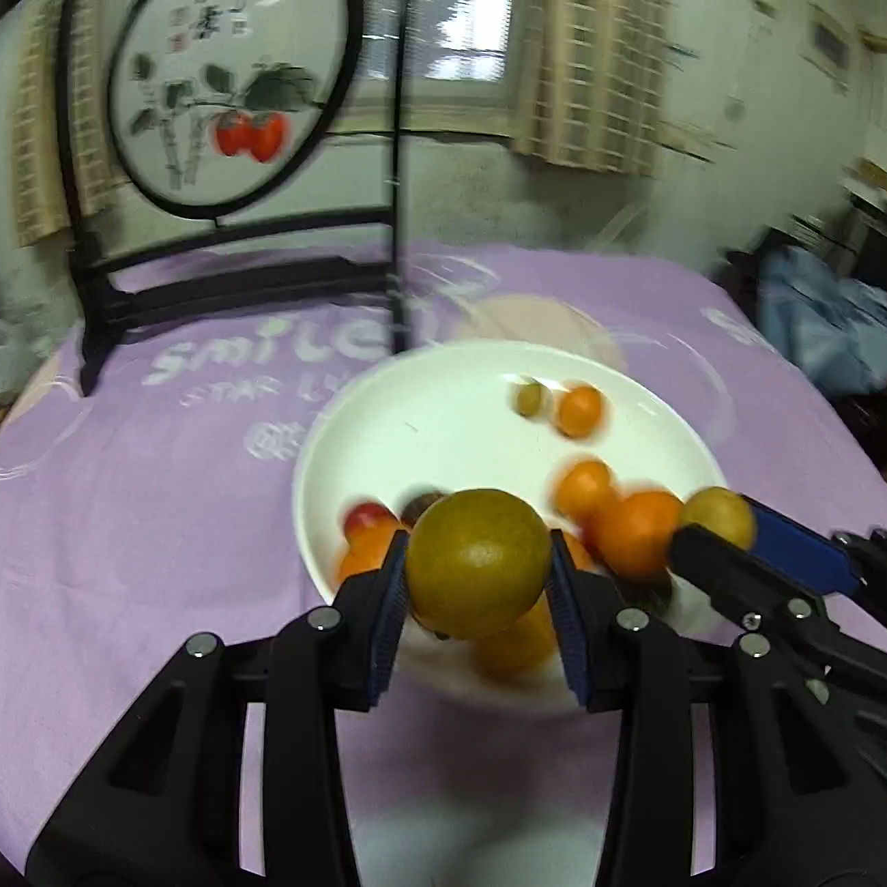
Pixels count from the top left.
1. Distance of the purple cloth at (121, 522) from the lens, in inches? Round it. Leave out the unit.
8
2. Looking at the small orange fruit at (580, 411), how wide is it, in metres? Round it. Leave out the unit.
0.03
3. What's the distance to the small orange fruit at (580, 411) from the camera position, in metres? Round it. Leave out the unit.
0.27
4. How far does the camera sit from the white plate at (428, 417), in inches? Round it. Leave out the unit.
11
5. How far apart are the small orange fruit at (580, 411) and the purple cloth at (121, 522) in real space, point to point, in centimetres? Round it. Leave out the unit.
32
